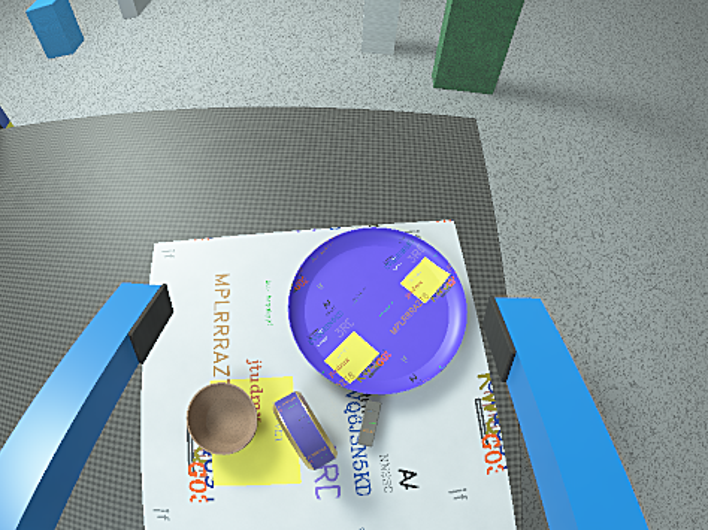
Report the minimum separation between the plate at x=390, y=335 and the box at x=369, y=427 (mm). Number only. 7
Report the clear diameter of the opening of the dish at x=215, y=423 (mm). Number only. 80
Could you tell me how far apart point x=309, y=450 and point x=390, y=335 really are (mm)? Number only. 185
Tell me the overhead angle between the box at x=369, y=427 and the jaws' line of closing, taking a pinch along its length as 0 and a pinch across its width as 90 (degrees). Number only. 80
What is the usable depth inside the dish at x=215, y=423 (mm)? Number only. 30
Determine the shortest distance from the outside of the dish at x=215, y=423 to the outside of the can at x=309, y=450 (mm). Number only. 21
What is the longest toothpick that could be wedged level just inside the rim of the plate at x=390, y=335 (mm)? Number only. 222
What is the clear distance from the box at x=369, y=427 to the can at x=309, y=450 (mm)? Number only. 27
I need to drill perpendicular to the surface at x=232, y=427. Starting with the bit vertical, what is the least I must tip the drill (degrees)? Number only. 0
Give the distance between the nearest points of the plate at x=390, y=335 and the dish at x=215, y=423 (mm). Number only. 79
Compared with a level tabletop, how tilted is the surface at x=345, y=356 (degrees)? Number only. 0
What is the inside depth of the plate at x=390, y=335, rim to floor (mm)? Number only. 16
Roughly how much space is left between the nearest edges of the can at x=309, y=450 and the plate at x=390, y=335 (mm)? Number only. 35
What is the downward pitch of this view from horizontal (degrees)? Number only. 62
